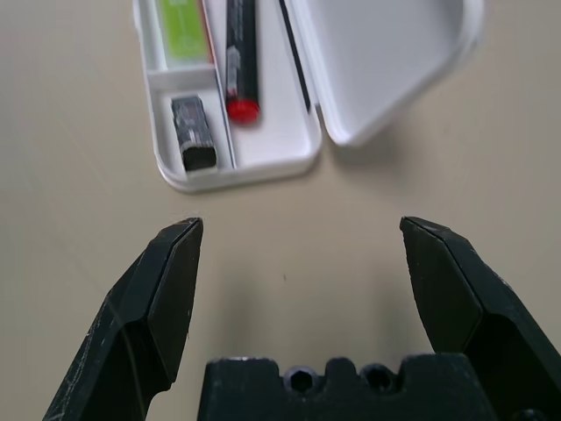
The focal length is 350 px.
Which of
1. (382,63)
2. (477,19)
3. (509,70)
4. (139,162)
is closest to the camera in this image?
(477,19)

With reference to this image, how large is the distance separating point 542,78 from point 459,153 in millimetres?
86

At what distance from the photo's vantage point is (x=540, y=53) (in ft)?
0.77

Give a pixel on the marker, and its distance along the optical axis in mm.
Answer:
(240, 60), 187 mm

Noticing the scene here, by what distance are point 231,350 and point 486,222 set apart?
0.16 metres

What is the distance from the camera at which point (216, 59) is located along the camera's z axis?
188 mm

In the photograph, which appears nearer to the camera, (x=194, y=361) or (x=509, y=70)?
(x=194, y=361)

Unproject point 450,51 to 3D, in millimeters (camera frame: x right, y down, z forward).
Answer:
(61, -55, 119)

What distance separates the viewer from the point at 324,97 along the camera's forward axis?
185 mm

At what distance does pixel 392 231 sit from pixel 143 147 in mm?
142

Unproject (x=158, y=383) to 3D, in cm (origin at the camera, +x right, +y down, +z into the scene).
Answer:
(-2.9, 4.3, 8.6)

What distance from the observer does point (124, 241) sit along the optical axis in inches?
6.69

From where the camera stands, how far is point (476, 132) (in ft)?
0.70

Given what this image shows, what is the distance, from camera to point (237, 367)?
0.206 ft

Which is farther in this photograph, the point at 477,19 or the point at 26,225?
the point at 26,225

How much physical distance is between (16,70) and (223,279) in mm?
159

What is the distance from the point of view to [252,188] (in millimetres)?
187

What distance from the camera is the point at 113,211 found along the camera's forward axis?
0.17m
